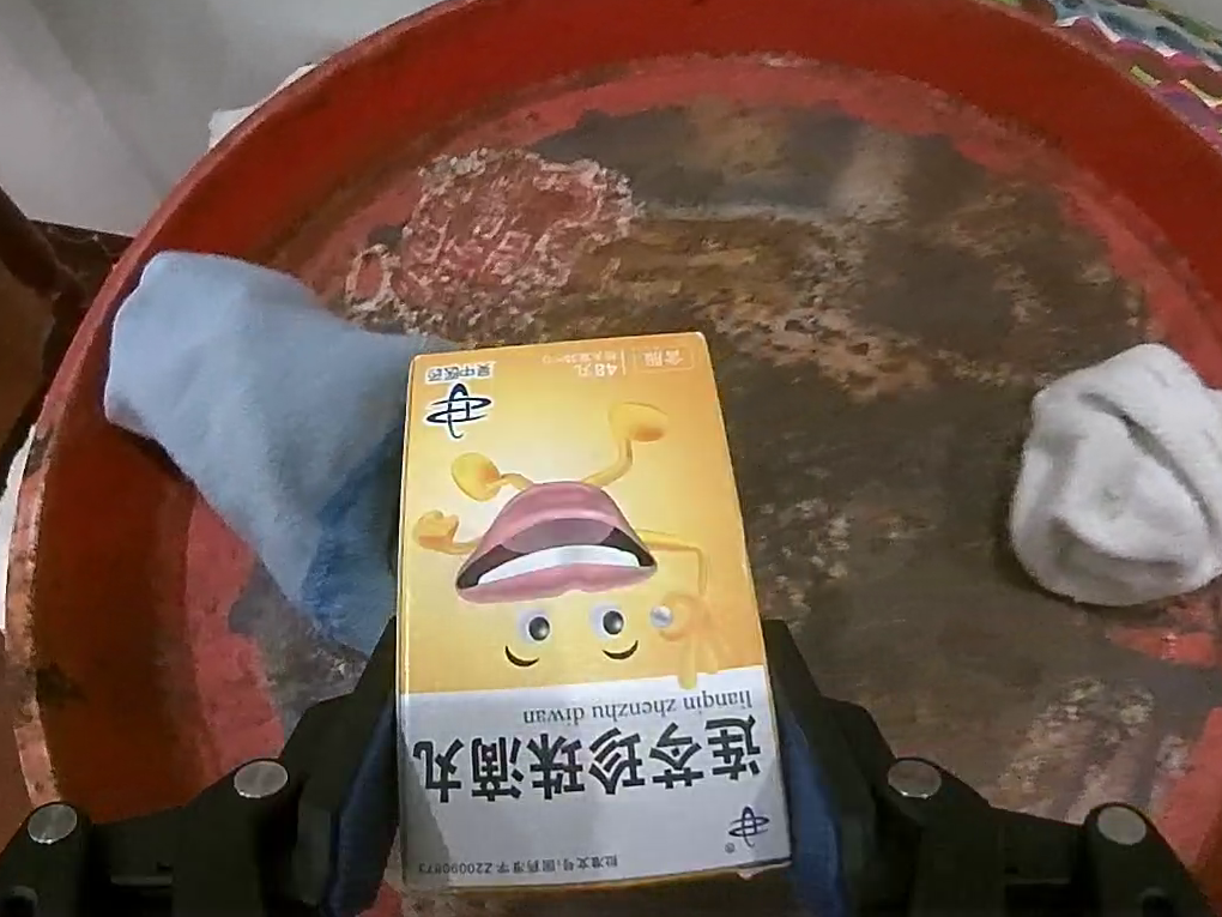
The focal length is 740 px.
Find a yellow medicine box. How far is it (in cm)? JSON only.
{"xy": [578, 593], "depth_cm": 10.2}
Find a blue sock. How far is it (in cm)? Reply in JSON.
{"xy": [243, 402], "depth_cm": 12.4}
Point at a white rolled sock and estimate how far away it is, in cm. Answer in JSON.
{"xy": [1135, 474], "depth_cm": 10.9}
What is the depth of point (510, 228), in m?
0.20
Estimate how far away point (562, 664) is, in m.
0.10
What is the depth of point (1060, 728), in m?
0.12
